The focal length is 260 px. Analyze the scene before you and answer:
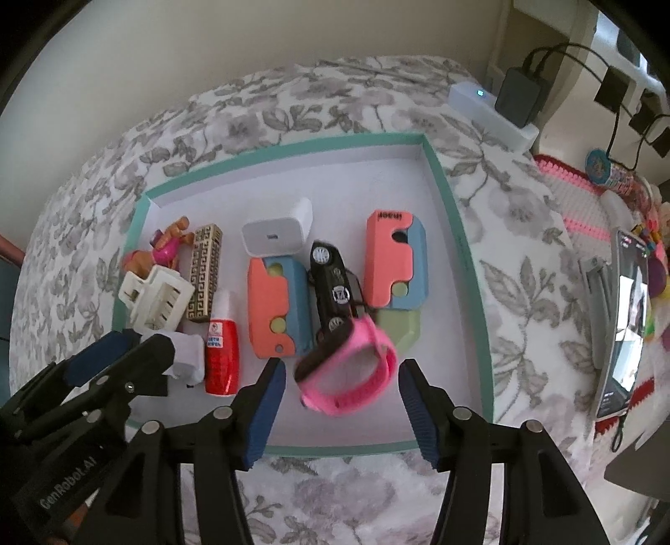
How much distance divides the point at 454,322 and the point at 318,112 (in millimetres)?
252

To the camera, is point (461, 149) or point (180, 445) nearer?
point (180, 445)

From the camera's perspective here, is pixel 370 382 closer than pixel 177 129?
Yes

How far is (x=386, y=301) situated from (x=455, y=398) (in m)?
0.081

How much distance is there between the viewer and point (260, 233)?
0.505ft

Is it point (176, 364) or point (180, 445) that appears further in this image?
point (176, 364)

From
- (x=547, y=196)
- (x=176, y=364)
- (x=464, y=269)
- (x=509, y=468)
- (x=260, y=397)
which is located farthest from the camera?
(x=547, y=196)

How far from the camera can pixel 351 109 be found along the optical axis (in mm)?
231

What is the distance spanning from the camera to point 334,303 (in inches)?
5.54

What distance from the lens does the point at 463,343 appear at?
0.158 metres

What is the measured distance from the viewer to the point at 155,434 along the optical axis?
0.057 metres

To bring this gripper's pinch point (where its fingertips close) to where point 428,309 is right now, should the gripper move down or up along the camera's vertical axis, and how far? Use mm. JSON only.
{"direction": "up", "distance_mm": 27}

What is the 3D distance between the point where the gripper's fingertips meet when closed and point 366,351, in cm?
3.7

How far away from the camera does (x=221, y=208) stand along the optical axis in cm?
21.0

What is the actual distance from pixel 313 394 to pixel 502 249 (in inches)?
6.94

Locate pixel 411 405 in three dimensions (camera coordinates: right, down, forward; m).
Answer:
(0.028, 0.043, 0.092)

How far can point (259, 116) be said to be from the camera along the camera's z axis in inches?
9.33

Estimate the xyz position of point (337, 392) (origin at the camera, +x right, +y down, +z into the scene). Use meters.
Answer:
(-0.002, 0.062, 0.156)

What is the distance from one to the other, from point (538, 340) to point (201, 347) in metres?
0.243

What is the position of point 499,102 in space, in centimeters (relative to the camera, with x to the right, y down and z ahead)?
(17.1, -20.5, 17.6)

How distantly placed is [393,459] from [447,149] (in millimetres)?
271

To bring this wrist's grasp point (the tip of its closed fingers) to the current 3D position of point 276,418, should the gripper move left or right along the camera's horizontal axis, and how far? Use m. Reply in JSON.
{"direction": "left", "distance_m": 0.044}

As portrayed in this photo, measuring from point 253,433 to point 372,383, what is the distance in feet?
0.277

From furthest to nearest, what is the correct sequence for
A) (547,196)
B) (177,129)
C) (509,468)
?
(177,129)
(547,196)
(509,468)

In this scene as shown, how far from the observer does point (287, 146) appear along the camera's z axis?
18.8cm

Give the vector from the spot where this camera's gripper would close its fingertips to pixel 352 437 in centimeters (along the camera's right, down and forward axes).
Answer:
(0.7, 5.5, 2.0)

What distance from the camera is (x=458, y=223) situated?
156mm
